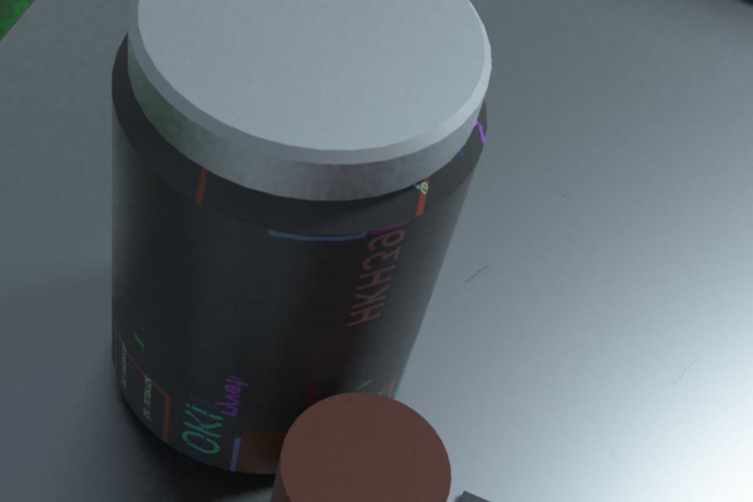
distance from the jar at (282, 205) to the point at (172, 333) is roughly 2 inches
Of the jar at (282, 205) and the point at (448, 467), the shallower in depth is the jar at (282, 205).
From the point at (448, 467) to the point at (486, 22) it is 9 inches.
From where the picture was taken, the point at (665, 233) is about 16 inches away.
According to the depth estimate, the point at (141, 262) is 11 inches from the camera.
